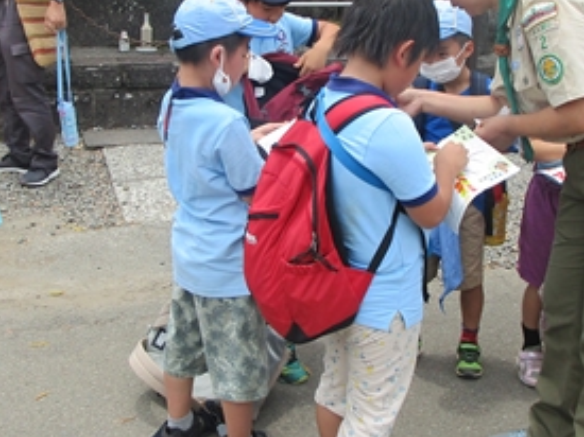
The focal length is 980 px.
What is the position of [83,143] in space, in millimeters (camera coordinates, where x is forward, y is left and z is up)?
(6458, 1376, 500)

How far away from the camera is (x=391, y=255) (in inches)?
95.4

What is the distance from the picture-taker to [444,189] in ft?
7.85

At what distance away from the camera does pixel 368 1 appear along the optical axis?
2.35 meters

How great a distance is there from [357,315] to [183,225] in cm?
69

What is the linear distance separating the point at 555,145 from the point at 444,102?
0.50 metres

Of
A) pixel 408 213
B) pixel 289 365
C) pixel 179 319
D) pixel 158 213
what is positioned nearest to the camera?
pixel 408 213

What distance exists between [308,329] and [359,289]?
0.16m

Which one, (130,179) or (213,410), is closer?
(213,410)

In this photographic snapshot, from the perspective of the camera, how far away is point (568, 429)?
9.94 feet

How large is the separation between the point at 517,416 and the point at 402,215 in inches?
51.2

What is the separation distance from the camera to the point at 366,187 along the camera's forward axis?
7.66ft

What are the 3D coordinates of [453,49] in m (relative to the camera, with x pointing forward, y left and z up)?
(3.23, -0.53, 0.56)

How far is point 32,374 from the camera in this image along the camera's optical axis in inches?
142

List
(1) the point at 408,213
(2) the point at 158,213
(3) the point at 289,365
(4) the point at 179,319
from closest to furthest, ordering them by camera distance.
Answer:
1. (1) the point at 408,213
2. (4) the point at 179,319
3. (3) the point at 289,365
4. (2) the point at 158,213

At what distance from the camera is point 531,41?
8.24ft

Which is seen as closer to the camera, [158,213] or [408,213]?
[408,213]

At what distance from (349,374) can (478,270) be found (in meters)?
1.09

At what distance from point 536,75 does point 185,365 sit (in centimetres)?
135

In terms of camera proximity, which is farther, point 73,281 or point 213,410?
point 73,281

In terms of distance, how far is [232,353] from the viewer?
112 inches

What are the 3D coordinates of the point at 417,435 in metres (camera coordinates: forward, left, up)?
(3.27, -0.41, -0.71)

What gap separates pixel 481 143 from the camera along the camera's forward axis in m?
2.67
